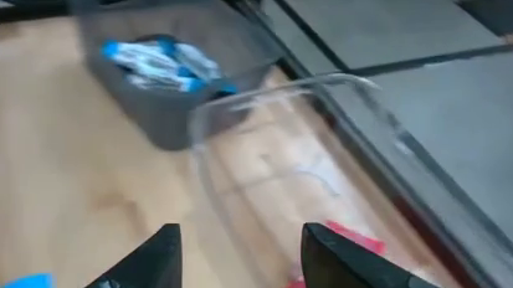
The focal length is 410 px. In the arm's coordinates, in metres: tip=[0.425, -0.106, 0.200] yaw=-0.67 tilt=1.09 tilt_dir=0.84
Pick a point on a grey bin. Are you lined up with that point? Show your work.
Grey bin: pixel (154, 61)
Going straight down, the gripper lands: below the image
Error right in the image ≈ -0.058 m
Error up in the image ≈ 0.331 m
Image right, in the arm's axes = (cos(yaw), sin(yaw)) = (cos(-0.67), sin(-0.67)) = (0.784, -0.621)
Image up, in the arm's axes = (-sin(yaw), cos(yaw)) = (0.621, 0.784)
Move = error right · image right + error up · image up = -0.058 · (0.784, -0.621) + 0.331 · (0.621, 0.784) = (0.160, 0.296) m
Goal = tip + move = (0.425, -0.106) + (0.160, 0.296) = (0.585, 0.190) m
Distance to move = √(0.160² + 0.296²) = 0.336 m
Lined up (within 0.02 m)? 0.336 ≥ 0.02, so no
